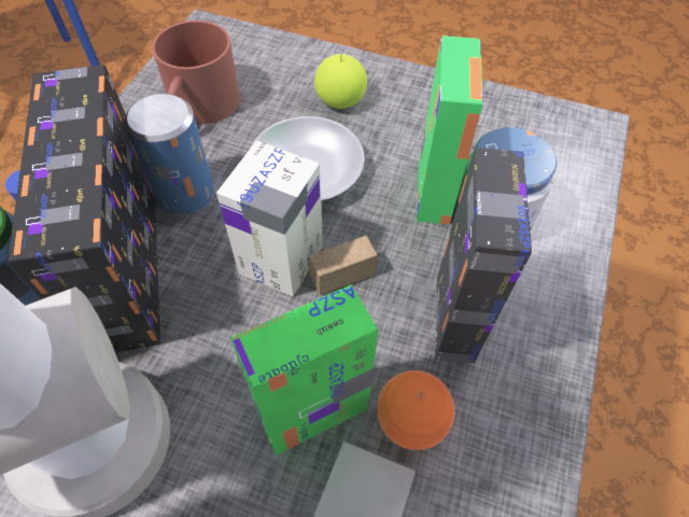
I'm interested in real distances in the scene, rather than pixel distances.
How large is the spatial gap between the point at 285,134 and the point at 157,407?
35.5 centimetres

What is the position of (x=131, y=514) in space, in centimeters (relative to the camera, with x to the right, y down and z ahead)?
(-17.5, 21.0, 46.1)

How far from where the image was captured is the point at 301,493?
47.1 centimetres

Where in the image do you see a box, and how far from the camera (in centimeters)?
(309, 366), 36.6 centimeters

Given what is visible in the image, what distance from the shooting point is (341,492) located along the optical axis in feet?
1.533

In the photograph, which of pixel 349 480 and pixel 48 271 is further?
pixel 349 480

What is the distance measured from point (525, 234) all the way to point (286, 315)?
17.2 cm

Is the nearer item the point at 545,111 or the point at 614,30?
the point at 545,111

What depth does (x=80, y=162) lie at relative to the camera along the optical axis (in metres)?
0.448

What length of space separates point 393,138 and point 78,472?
49.2 centimetres

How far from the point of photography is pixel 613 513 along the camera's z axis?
1.198 m

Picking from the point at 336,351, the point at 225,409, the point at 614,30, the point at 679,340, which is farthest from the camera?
the point at 614,30

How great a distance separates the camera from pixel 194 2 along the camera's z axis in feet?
7.196

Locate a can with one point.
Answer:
[170,153]

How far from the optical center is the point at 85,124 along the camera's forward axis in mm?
471

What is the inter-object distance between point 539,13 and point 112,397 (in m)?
2.283

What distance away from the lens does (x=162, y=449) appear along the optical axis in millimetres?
473

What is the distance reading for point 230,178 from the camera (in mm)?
487

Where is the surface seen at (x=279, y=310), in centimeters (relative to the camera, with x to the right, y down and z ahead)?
(-6.6, 5.3, 56.6)
